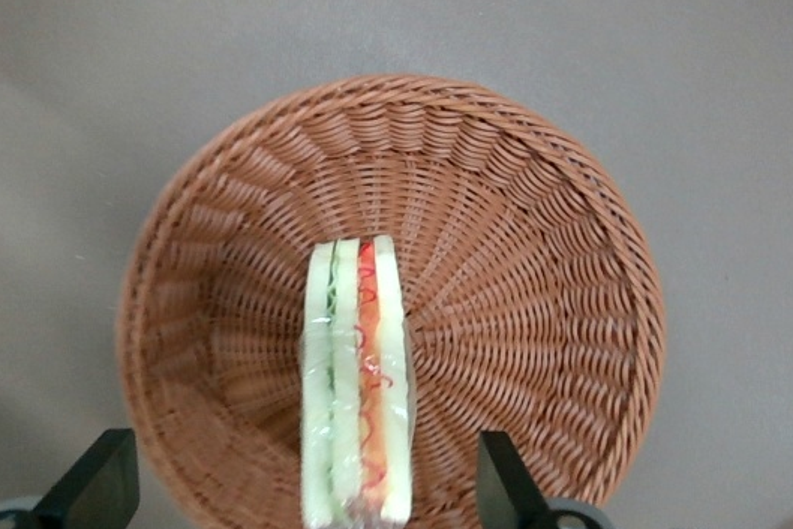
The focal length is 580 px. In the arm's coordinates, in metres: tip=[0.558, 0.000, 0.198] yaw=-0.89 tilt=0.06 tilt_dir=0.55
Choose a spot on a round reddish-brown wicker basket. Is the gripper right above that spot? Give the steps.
Round reddish-brown wicker basket: pixel (528, 276)
Where the gripper would land: (326, 334)
Error right in the picture ≈ 0.118 m
Error up in the picture ≈ 0.018 m
Picture right, in the arm's axes = (cos(yaw), sin(yaw)) = (cos(-0.89), sin(-0.89)) = (0.629, -0.777)
Picture up, in the arm's axes = (-sin(yaw), cos(yaw)) = (0.777, 0.629)
Move = error right × picture right + error up × picture up = 0.118 × (0.629, -0.777) + 0.018 × (0.777, 0.629) = (0.088, -0.080) m
New position = tip + move = (0.558, 0.000) + (0.088, -0.080) = (0.646, -0.080) m
Distance to move = √(0.088² + (-0.080)²) = 0.119 m
Lined up (within 0.02 m)? 0.119 ≥ 0.02, so no
